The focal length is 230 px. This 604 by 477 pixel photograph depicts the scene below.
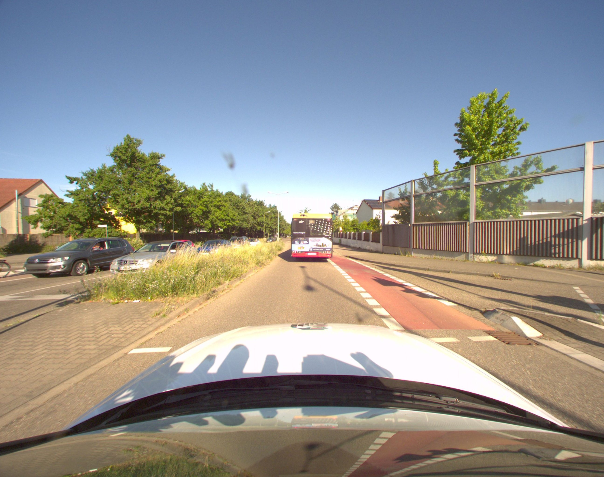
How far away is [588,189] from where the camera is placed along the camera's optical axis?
31.3 feet

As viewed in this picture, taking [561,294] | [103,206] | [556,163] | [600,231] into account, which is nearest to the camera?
[561,294]

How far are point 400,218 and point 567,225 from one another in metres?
8.91

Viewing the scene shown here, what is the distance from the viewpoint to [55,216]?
24.9 m

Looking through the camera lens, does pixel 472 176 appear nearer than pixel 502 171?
Yes

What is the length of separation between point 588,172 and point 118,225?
41.5m

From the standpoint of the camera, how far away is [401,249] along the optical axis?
17.6 meters

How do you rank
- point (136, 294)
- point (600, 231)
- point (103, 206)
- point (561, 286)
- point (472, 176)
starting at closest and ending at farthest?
point (136, 294), point (561, 286), point (600, 231), point (472, 176), point (103, 206)

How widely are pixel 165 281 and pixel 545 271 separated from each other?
45.6 feet

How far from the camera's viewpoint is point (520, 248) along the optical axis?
36.5ft

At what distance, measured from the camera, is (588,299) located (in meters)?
5.57

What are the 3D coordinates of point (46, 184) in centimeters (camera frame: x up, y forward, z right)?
(864, 3745, -4308)

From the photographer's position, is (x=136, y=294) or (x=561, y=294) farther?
(x=561, y=294)

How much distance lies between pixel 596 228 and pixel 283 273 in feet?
43.2

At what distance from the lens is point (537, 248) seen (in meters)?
10.7

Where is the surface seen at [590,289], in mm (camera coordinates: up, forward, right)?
(-1543, 6705, 8442)

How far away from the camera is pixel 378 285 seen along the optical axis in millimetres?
7388

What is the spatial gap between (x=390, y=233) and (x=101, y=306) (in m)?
18.1

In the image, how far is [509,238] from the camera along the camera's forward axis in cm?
1143

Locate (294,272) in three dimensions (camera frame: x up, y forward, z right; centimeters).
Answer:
(-157, 1025, -53)

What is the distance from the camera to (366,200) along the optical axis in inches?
1636

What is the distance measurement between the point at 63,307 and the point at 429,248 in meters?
17.0

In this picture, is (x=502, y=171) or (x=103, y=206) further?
(x=103, y=206)
